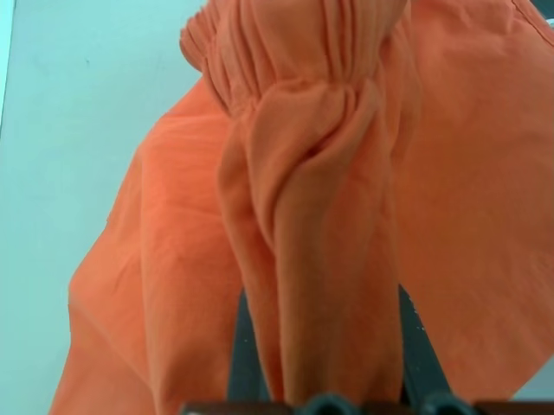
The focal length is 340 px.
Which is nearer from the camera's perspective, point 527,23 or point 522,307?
point 522,307

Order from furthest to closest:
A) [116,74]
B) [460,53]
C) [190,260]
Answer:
[116,74]
[460,53]
[190,260]

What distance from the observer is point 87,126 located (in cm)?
26.4

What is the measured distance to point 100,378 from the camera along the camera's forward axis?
0.392ft

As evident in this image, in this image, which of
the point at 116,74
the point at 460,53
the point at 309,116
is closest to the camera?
the point at 309,116

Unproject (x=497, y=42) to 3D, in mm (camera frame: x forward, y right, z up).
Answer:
(146, 96, 72)

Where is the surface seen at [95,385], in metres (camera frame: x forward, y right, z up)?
(0.120, -0.064, -0.063)

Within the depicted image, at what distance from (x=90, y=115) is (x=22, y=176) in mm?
70

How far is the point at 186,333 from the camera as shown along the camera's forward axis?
87 mm

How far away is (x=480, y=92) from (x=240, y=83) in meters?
0.11

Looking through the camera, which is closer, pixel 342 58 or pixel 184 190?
pixel 342 58

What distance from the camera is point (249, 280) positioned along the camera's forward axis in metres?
0.07

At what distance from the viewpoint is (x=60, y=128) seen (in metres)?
0.27

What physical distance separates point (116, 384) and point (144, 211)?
6.0 cm

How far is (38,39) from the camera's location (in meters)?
0.31

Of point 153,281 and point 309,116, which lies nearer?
point 309,116

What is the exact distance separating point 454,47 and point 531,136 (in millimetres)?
49

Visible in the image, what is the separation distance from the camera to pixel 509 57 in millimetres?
144

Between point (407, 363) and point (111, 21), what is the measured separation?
351 mm

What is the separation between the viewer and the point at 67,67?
290 mm

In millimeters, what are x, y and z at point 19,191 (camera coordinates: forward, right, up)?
(256, -194, 13)

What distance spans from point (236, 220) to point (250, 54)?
0.04m

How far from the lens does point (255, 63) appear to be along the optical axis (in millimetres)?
76
